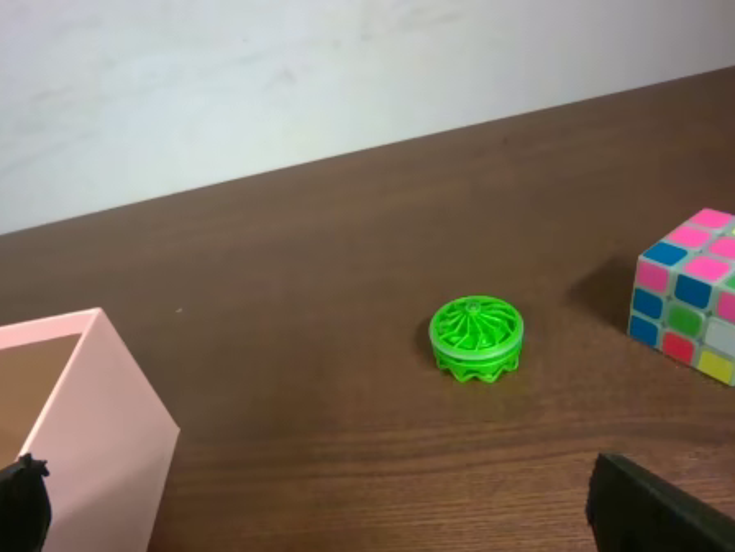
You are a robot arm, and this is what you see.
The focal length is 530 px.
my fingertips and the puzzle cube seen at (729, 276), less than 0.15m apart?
Nope
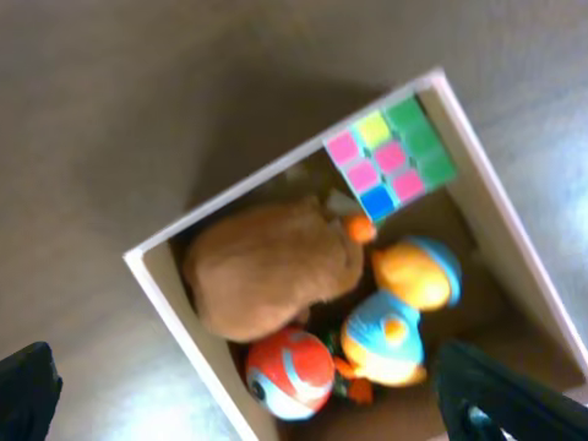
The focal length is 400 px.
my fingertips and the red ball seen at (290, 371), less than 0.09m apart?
Nope
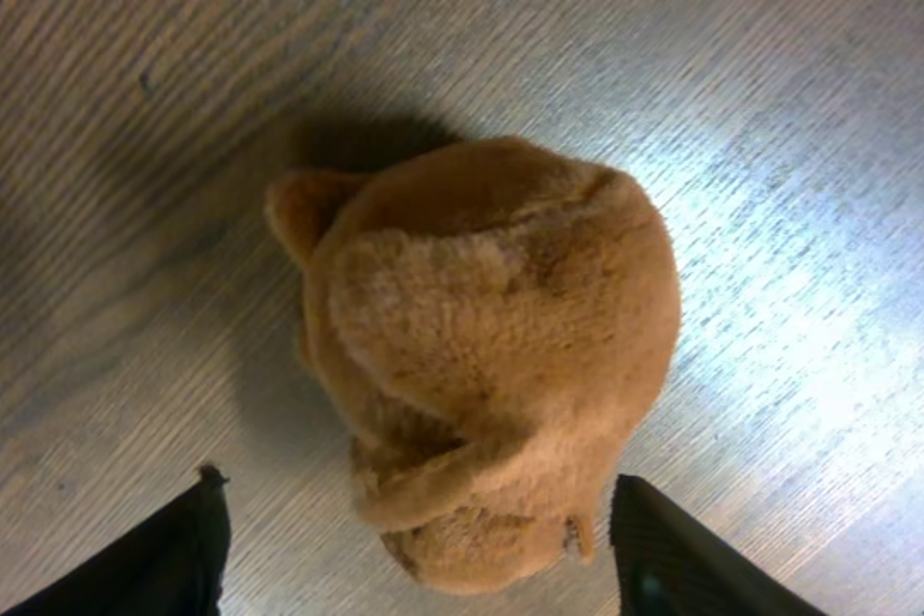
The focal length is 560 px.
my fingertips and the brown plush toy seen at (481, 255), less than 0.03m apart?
Nope
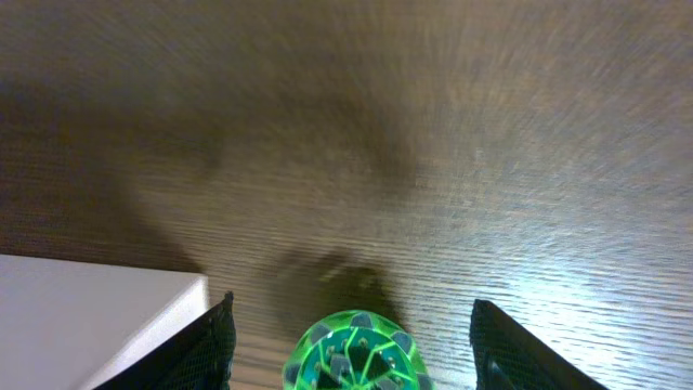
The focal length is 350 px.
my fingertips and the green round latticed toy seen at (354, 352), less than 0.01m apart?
Nope
